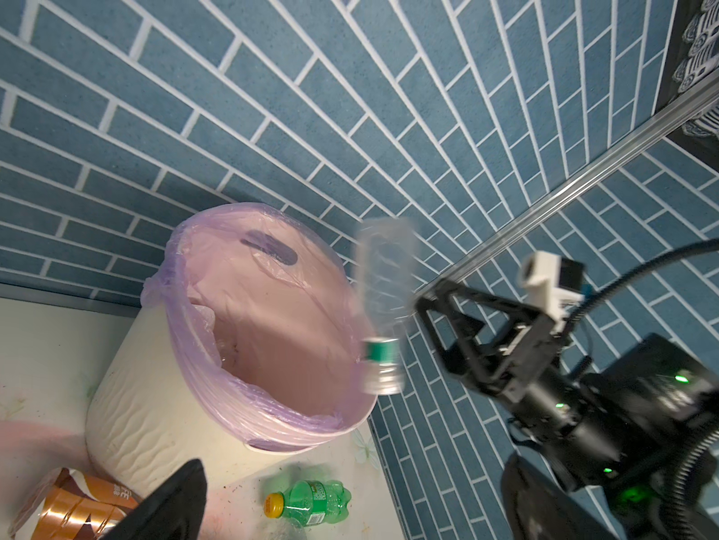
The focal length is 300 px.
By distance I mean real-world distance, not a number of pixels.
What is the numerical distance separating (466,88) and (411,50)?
0.107 metres

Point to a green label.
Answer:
[379,351]

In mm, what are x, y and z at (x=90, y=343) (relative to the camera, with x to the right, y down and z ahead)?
(-391, 99, 422)

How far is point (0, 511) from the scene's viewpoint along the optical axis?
0.275m

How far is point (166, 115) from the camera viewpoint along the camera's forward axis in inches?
13.07

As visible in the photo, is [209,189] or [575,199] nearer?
[209,189]

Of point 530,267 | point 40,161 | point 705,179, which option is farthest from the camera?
point 705,179

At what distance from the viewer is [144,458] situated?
29.0cm

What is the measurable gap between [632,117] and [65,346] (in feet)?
3.305

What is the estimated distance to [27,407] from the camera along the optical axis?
0.336 m

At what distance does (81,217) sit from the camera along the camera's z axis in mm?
377

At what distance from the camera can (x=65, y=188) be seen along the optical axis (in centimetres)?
34.8

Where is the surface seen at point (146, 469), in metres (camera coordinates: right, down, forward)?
(-0.225, 0.195, 0.297)

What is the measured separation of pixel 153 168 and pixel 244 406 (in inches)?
11.88

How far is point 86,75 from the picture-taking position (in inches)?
11.32

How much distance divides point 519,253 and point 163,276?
0.729 metres

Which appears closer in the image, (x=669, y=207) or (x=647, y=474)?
(x=647, y=474)

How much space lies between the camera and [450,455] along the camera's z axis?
69.7cm
